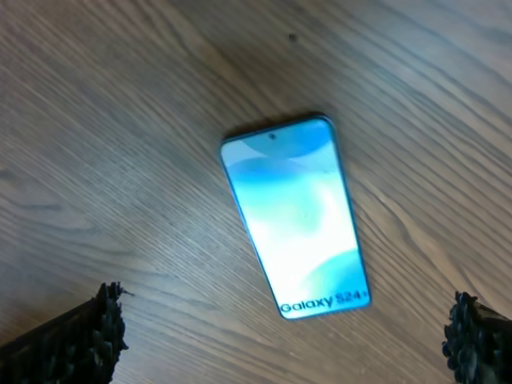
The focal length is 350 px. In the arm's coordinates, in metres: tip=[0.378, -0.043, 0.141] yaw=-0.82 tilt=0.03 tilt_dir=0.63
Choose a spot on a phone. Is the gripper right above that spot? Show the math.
Phone: at (281, 159)
Spot straight below the gripper: (288, 156)
Error right in the picture ≈ -0.003 m
Error up in the picture ≈ -0.002 m
Picture right, in the arm's axes = (cos(yaw), sin(yaw)) = (cos(-0.82), sin(-0.82)) = (0.682, -0.731)
Picture up, in the arm's axes = (-sin(yaw), cos(yaw)) = (0.731, 0.682)
Move = error right · picture right + error up · picture up = -0.003 · (0.682, -0.731) + (-0.002) · (0.731, 0.682) = (-0.004, 0.001) m
Target = tip + move = (0.378, -0.043) + (-0.004, 0.001) = (0.374, -0.042) m
Length of the move = √((-0.004)² + 0.001²) = 0.004 m
Lined up (within 0.02 m)? 0.004 < 0.02, so yes
